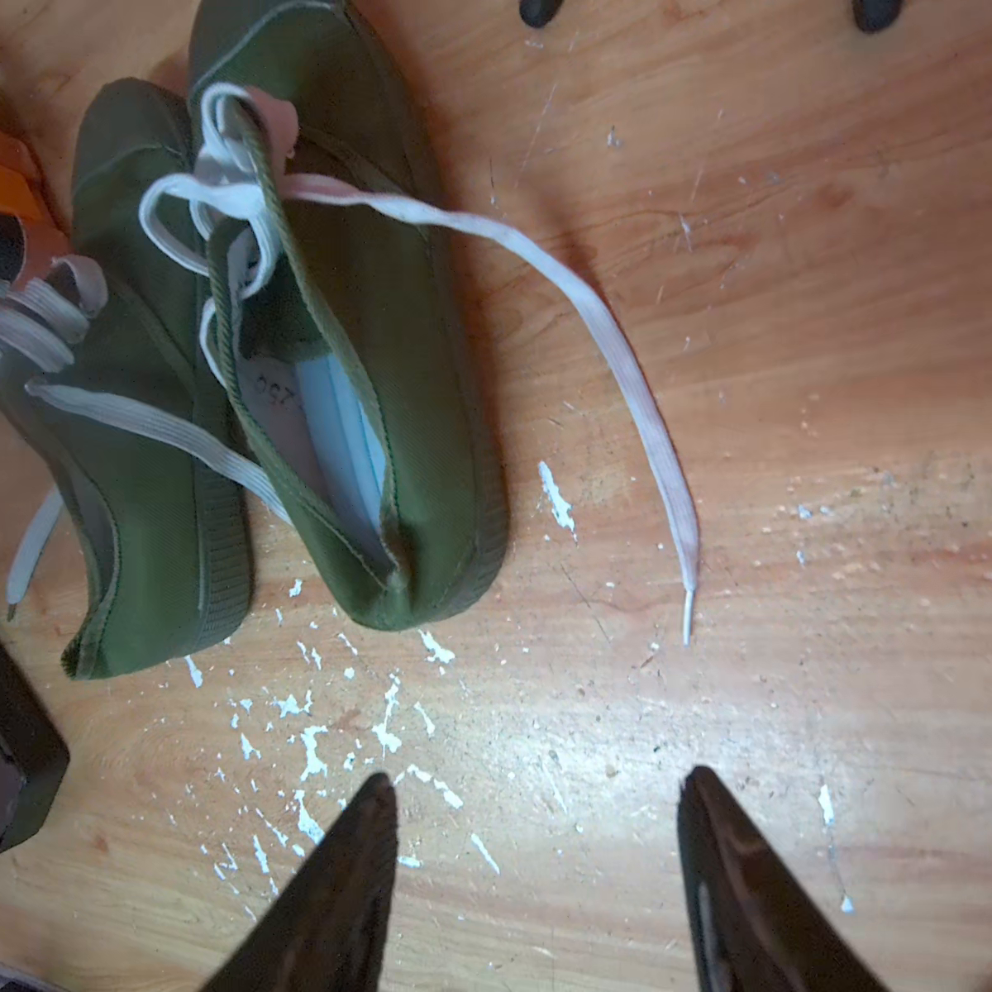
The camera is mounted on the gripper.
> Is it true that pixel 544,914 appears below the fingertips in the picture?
Yep
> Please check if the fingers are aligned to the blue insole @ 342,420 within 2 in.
Nope
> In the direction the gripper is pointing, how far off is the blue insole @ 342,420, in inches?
6.1 in
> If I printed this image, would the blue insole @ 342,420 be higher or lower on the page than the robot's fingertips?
Higher
